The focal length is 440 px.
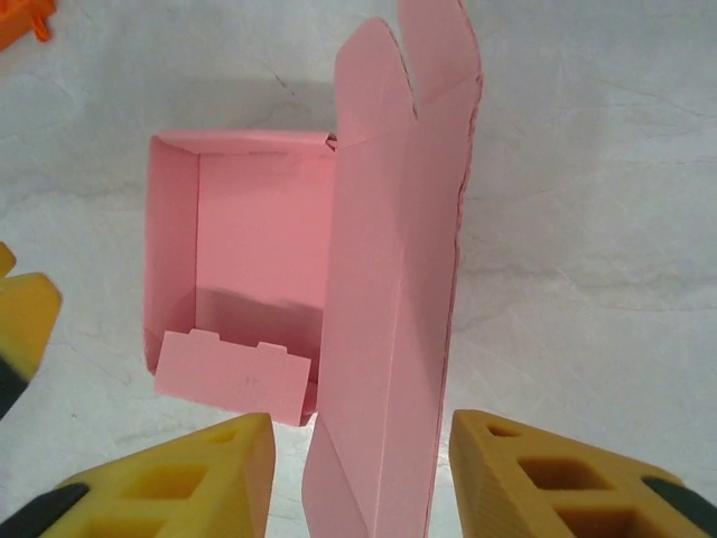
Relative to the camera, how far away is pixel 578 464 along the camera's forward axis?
0.068m

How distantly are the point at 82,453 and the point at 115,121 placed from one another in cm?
26.1

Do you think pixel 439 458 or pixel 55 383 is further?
pixel 55 383

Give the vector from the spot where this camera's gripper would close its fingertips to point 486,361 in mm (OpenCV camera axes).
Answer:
(76, 18, 163)

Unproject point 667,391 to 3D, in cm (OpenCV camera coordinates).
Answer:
(16.8, 6.5, 23.3)

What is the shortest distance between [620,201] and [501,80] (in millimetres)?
89

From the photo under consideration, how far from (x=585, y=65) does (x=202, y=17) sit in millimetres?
227

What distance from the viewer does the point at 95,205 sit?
1.038 ft

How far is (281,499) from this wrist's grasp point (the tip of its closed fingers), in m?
0.253

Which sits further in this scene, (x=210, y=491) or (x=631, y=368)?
(x=631, y=368)

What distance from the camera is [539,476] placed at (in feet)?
0.234

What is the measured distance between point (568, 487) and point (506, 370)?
0.629 ft

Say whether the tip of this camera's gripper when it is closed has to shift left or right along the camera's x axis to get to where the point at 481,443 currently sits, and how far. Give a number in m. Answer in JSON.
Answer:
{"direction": "right", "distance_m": 0.020}

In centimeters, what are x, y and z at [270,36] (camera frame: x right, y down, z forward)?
(-5.0, -14.2, 26.5)

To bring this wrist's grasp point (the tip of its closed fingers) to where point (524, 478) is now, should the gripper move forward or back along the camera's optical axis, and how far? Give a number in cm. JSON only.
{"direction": "back", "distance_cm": 2.9}

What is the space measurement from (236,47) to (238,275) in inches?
5.62

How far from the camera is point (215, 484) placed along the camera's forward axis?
6.4 centimetres

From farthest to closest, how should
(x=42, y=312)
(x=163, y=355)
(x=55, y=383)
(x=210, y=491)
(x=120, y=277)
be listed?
1. (x=55, y=383)
2. (x=120, y=277)
3. (x=163, y=355)
4. (x=42, y=312)
5. (x=210, y=491)

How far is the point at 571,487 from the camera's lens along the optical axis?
0.231ft

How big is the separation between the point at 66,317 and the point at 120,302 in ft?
0.179

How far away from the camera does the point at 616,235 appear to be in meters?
0.230

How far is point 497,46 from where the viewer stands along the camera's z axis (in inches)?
9.17

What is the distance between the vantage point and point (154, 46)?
28.7cm

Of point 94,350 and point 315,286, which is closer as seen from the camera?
point 315,286

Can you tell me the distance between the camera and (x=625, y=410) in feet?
0.786

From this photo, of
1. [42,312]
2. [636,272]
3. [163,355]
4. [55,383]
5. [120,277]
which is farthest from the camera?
[55,383]

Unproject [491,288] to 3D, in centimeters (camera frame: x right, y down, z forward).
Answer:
(7.8, 1.0, 25.0)
